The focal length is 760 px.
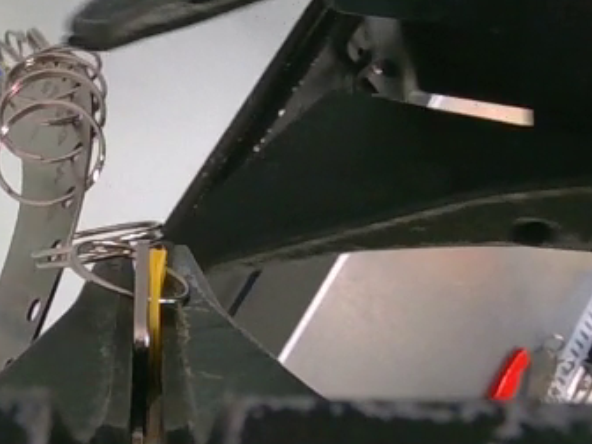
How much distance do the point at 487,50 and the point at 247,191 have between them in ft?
0.212

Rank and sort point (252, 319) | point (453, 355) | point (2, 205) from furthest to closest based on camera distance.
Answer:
point (453, 355)
point (252, 319)
point (2, 205)

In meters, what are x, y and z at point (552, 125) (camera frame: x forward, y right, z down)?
(0.185, 0.057, -0.022)

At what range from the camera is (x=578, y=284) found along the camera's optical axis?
33.47 inches

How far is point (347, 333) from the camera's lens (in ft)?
2.075

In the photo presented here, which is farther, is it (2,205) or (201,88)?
(201,88)

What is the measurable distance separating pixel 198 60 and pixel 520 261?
41.5 cm

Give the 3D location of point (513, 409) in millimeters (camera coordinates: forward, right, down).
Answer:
(38, 10, 9)

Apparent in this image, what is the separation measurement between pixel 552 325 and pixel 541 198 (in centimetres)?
70.3

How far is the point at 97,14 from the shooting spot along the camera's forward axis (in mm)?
130

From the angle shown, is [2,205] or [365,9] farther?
[2,205]

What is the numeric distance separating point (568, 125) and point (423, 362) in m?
0.544

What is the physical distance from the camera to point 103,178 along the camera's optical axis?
46.6 cm

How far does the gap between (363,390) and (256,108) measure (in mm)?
263

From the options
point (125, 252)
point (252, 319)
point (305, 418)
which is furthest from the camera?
point (252, 319)

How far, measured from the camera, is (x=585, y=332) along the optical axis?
868 mm

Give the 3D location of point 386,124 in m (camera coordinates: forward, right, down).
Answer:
(0.192, 0.021, -0.024)

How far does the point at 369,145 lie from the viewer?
18.7 cm

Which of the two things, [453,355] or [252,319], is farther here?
[453,355]

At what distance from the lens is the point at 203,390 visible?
7.8 centimetres

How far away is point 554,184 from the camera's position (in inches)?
6.53

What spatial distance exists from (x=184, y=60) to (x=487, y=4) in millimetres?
340

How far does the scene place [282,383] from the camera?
3.32 inches
